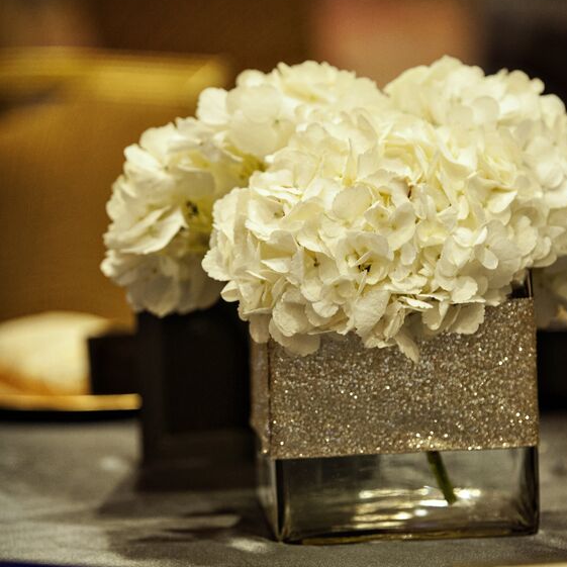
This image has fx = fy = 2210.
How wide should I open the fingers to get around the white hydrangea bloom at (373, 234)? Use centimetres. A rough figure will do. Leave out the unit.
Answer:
15
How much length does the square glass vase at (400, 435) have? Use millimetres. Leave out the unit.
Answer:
142
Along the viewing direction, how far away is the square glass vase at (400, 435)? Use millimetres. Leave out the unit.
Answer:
1102
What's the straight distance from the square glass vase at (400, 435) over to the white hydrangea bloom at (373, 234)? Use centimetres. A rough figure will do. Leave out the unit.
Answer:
13
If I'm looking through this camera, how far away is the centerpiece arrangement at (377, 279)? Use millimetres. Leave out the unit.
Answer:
1033
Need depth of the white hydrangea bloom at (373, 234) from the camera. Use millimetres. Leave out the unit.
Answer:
1021
